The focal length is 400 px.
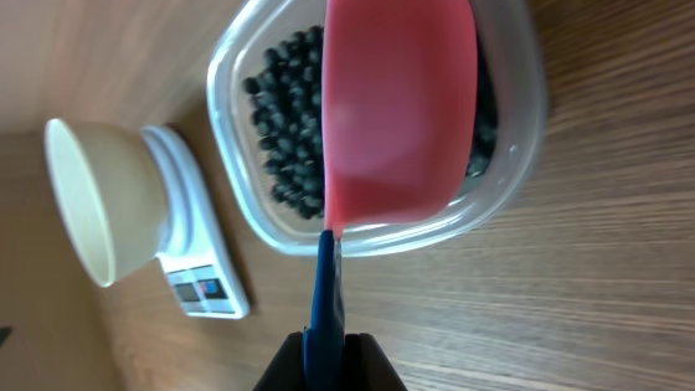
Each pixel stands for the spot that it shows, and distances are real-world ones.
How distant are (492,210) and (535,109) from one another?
0.104 feet

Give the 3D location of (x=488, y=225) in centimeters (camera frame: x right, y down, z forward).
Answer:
(7.1, 1.5, 20.6)

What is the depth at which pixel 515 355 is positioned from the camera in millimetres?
212

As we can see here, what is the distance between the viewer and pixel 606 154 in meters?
0.163

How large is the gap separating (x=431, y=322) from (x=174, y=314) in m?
0.466

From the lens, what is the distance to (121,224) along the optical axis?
1.099 ft

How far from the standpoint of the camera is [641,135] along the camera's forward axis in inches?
6.07

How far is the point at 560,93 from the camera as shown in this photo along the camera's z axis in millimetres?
169

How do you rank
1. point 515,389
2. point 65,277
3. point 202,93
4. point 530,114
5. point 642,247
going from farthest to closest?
1. point 65,277
2. point 202,93
3. point 515,389
4. point 642,247
5. point 530,114

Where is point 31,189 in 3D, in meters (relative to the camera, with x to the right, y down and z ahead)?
(-0.782, -0.016, 0.960)

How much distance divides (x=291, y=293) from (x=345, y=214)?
25.1 cm

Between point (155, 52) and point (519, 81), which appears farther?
point (155, 52)

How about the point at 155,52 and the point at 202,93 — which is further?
the point at 155,52

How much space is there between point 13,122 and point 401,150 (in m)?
1.109

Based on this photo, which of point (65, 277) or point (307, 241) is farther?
point (65, 277)

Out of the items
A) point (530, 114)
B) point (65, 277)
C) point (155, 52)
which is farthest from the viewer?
point (65, 277)

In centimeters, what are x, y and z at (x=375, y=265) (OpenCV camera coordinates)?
(1.8, 4.6, 26.8)

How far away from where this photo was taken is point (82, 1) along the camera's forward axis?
527 millimetres

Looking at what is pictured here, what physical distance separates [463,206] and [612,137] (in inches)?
3.06

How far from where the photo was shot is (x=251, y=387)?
1.501 feet

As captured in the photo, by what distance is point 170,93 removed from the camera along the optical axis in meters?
0.412

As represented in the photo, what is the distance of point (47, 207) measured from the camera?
0.975 metres

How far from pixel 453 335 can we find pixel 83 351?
1081 mm
